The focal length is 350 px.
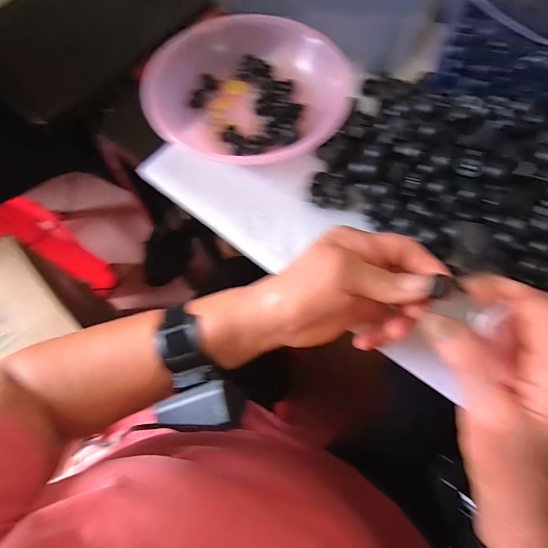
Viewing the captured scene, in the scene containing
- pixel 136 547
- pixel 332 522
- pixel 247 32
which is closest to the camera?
pixel 136 547

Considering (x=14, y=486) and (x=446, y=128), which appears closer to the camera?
(x=14, y=486)

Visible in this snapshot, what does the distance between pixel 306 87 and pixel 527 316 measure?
0.289 metres

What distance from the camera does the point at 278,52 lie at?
37.0cm

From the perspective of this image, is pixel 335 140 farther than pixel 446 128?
Yes

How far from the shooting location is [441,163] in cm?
28.9

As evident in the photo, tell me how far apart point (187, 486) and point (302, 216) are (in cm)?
23.1

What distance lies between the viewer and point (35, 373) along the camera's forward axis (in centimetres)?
27.3

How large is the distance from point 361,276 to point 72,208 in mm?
844

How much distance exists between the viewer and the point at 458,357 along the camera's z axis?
21.3 cm

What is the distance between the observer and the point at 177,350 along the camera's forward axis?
10.18 inches

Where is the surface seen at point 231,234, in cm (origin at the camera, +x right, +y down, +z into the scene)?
(-3.9, -3.6, 32.6)

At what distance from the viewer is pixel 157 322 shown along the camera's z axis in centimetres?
27.3

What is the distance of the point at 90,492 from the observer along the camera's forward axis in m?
0.191

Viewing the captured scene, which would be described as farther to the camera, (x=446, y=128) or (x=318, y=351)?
(x=318, y=351)

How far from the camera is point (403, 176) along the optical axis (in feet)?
0.999

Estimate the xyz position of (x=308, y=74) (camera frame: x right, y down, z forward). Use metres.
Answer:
(0.035, -0.199, 0.352)

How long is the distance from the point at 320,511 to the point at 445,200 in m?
0.277

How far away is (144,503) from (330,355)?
0.646m

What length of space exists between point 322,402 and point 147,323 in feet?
2.009

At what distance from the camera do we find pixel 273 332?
0.833 feet

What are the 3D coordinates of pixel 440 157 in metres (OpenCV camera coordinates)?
(0.137, -0.096, 0.290)

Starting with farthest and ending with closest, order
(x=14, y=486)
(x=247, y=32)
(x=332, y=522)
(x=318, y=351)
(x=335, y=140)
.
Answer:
(x=318, y=351)
(x=247, y=32)
(x=335, y=140)
(x=332, y=522)
(x=14, y=486)
